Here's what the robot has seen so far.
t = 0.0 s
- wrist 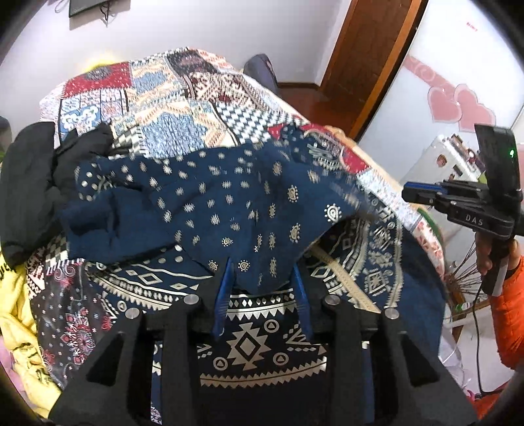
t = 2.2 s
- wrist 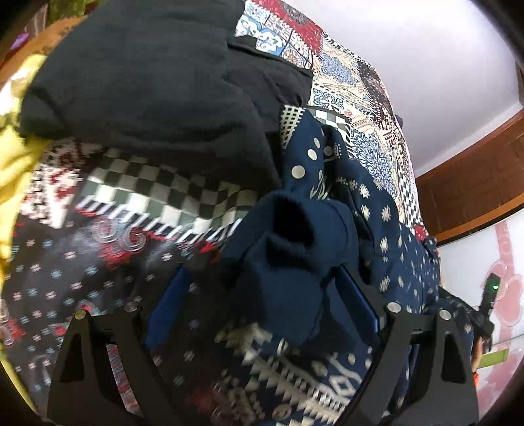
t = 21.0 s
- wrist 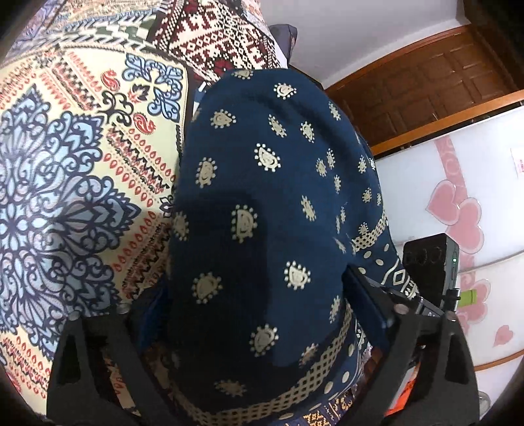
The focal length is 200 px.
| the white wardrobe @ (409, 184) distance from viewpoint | 32 inches |
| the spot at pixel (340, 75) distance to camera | 59 inches |
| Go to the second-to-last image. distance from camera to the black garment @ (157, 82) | 3 inches |
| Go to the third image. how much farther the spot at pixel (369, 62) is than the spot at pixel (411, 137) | 20 inches |
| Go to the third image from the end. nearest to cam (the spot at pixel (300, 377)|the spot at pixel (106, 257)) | the spot at pixel (300, 377) |
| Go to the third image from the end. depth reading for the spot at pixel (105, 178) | 8 inches |
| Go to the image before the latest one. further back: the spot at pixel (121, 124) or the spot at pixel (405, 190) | the spot at pixel (405, 190) |
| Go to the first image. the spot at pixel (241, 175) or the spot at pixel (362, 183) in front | the spot at pixel (241, 175) |
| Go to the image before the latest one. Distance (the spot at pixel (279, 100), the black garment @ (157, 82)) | 5 inches |
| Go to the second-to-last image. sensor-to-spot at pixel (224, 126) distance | 4 inches |
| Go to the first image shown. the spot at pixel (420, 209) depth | 13 inches |
